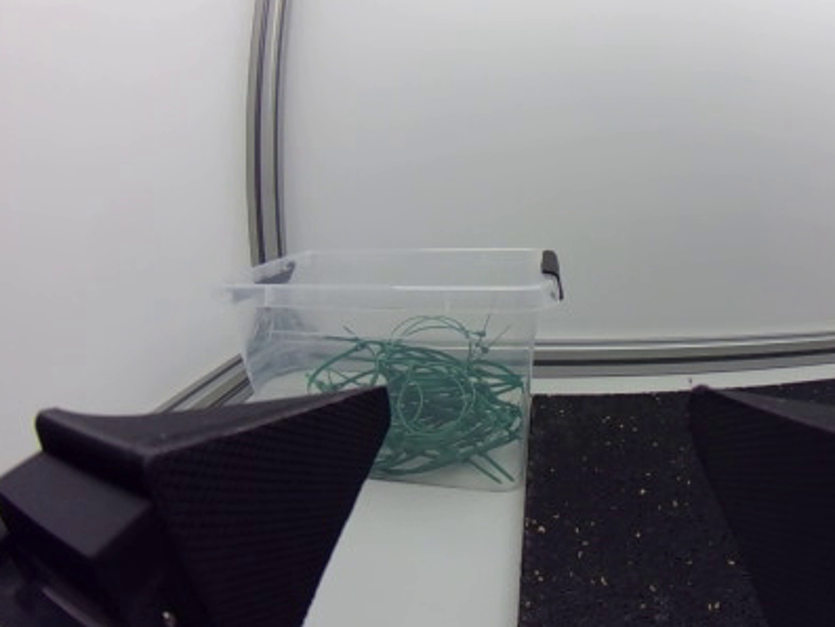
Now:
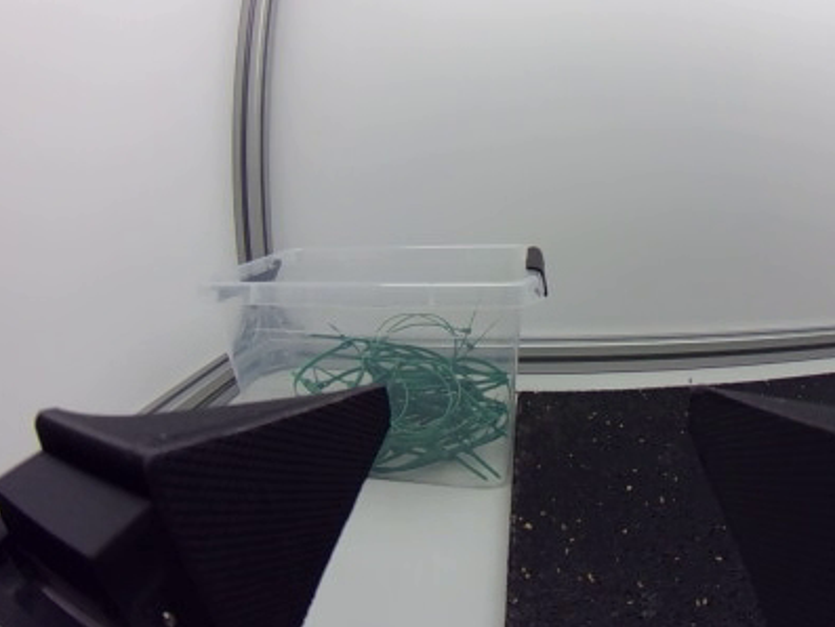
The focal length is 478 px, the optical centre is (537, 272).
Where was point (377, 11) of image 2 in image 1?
[391, 15]
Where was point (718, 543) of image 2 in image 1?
[730, 547]
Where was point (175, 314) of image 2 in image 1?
[188, 315]
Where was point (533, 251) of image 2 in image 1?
[548, 255]
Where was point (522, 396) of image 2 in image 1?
[536, 399]
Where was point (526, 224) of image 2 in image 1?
[538, 227]
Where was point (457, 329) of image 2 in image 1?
[471, 332]
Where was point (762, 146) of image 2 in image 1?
[775, 150]
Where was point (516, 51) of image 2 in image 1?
[530, 55]
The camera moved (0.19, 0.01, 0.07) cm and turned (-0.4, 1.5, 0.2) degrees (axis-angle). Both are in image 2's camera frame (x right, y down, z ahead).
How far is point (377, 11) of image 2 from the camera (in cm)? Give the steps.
In image 1: (391, 15)
Lens distortion: too large to triangulate
Depth ≈ 54.8 cm
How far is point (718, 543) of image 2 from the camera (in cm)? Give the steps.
In image 1: (730, 547)
Lens distortion: too large to triangulate
Depth ≈ 26.7 cm
